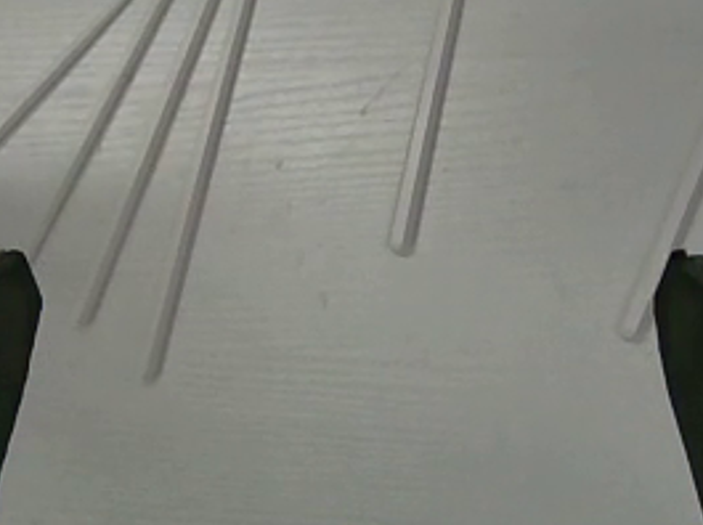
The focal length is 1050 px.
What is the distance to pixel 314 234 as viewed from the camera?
1.193ft

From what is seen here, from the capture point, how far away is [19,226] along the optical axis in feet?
1.28

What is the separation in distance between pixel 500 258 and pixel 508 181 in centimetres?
2.6

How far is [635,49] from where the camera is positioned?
13.66 inches

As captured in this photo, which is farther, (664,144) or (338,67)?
(338,67)

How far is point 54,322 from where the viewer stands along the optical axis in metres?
0.38

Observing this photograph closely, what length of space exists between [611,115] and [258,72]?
0.13 metres

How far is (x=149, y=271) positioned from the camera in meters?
0.38

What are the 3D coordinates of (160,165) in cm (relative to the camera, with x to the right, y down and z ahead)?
(-7.0, -3.6, 38.1)

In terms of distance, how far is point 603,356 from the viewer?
1.105 feet

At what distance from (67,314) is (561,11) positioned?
8.09 inches

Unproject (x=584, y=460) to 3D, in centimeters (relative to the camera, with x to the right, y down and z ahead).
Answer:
(7.2, 6.0, 33.4)

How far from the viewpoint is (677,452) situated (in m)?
0.33

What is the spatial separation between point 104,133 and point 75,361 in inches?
3.30

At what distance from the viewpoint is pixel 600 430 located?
33.4 centimetres

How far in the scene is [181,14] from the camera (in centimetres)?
38.7

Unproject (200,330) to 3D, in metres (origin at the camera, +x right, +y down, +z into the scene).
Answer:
(-0.053, 0.023, 0.368)

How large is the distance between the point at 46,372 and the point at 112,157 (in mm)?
81

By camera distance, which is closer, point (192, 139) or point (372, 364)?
point (372, 364)

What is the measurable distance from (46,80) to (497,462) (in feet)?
0.71
